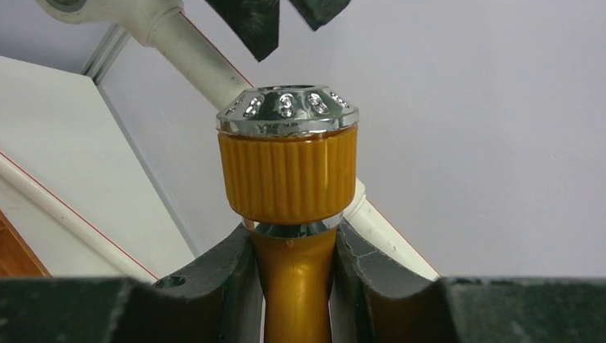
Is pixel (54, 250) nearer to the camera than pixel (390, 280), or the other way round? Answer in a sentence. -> The closer one is pixel (390, 280).
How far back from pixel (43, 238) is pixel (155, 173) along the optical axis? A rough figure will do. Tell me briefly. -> Looks like 26 cm.
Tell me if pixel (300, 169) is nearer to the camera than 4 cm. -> no
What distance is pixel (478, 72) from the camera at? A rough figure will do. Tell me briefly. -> Looks like 47 cm.
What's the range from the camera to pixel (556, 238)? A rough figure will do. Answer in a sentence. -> I'd say 43 cm.
